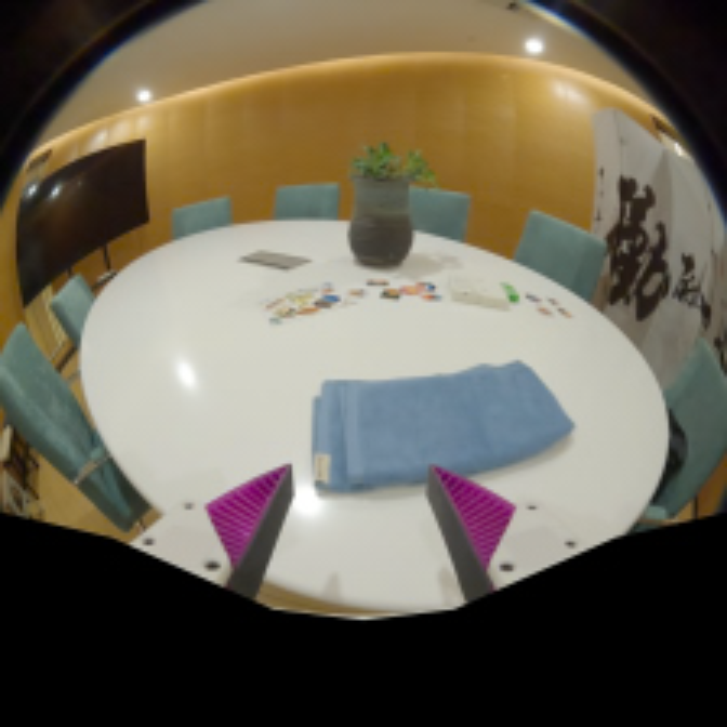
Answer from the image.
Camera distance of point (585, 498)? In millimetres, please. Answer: Approx. 249mm
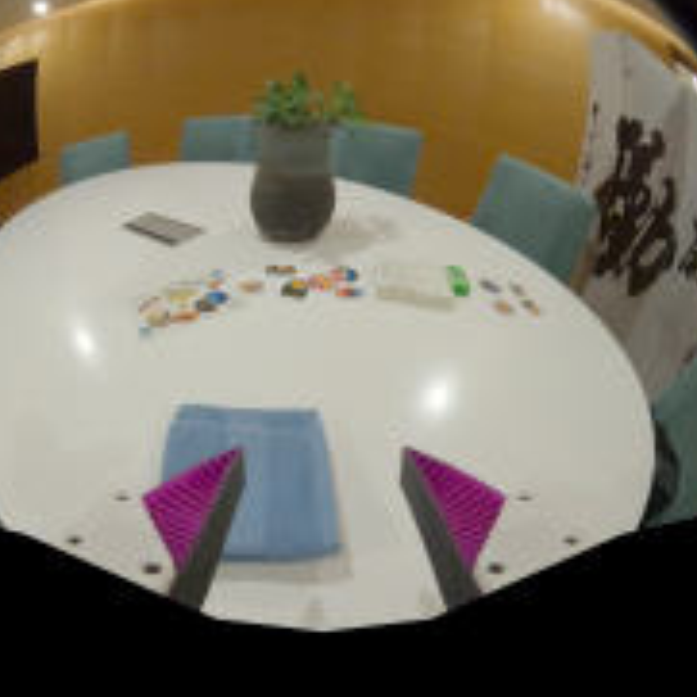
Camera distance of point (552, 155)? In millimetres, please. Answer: Approx. 1817mm
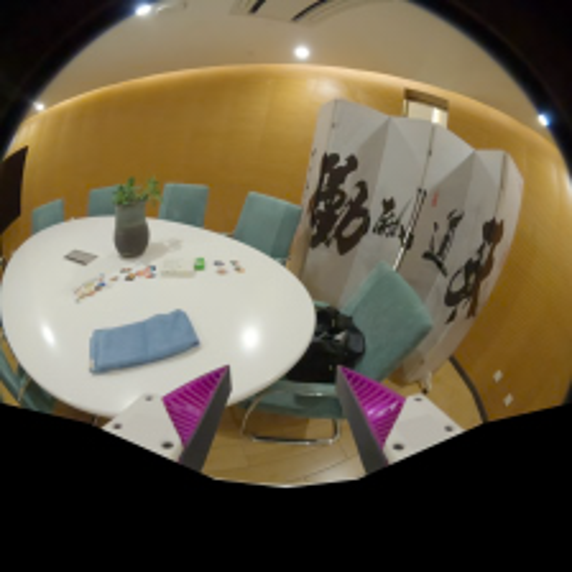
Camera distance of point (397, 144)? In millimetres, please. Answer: Approx. 1199mm
